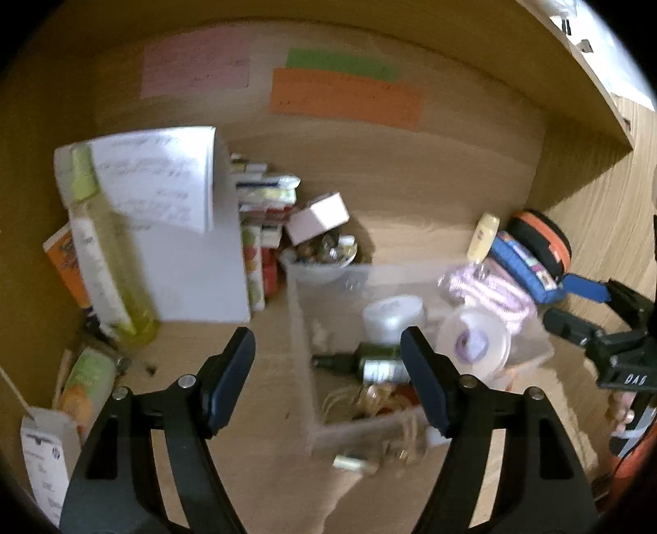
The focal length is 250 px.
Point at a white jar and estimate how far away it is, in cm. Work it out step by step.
Location: (392, 314)
Opposite edges: (363, 325), (426, 315)
Span in pixels = sqrt((426 - 363)^2 + (325 - 315)^2) = 64 px
Physical span ≈ 6.5 cm
Distance from the camera = focal length * physical span / span in pixels = 250 * 6.5 / 64 = 25.4 cm
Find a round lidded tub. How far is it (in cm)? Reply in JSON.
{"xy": [472, 343], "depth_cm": 17.2}
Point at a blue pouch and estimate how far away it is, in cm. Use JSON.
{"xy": [522, 263], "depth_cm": 34.1}
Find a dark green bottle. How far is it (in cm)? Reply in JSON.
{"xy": [361, 364], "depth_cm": 20.0}
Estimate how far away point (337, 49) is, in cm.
22.6
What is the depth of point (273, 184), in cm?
24.6
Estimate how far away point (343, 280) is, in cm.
26.2
